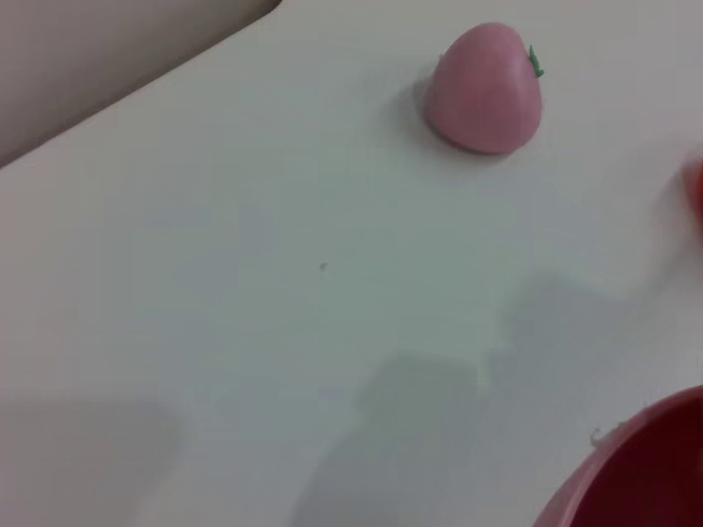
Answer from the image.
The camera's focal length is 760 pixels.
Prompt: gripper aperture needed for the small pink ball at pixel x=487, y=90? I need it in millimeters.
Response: Approximately 59 millimeters.

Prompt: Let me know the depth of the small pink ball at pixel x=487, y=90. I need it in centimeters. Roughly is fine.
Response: The small pink ball at pixel x=487, y=90 sits about 38 centimeters away.

